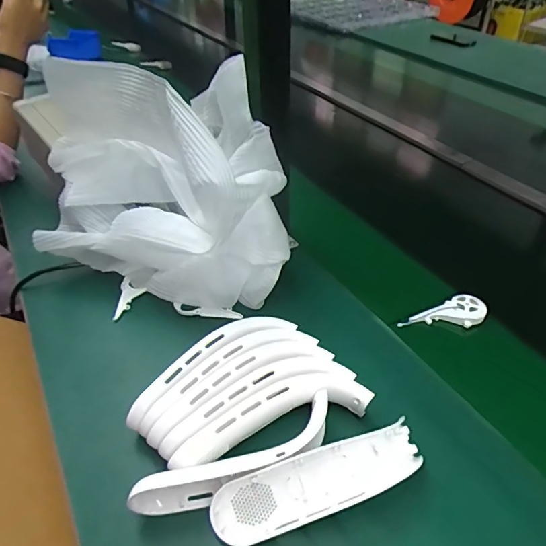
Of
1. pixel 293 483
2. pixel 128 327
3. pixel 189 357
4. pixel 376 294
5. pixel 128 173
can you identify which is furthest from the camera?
pixel 376 294

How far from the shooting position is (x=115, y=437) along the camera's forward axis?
464 mm

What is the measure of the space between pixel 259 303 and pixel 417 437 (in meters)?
0.25

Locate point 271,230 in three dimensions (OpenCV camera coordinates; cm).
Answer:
(-0.1, -5.3, 57.2)

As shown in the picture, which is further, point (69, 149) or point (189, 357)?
point (69, 149)

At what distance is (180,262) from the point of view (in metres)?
0.57

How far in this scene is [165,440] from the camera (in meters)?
0.42

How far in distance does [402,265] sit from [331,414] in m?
0.59

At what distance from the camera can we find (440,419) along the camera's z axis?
45.8 cm

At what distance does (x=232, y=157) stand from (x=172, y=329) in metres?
0.24

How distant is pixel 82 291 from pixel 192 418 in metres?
0.31

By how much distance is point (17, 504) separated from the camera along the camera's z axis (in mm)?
410

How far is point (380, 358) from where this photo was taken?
502 millimetres

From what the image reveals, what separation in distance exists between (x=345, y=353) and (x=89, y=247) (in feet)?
1.19

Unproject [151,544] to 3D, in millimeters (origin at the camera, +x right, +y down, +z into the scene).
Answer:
(-106, 236, 393)

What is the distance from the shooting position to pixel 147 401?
440 mm

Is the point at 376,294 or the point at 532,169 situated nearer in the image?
the point at 376,294

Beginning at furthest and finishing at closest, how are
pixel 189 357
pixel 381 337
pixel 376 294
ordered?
1. pixel 376 294
2. pixel 381 337
3. pixel 189 357

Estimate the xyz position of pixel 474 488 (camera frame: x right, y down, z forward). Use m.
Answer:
(0.188, 0.201, 0.422)

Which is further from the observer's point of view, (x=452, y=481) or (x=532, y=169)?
(x=532, y=169)

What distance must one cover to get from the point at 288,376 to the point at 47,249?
1.250 ft

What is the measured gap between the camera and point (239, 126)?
0.58 metres

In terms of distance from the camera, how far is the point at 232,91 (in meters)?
0.57
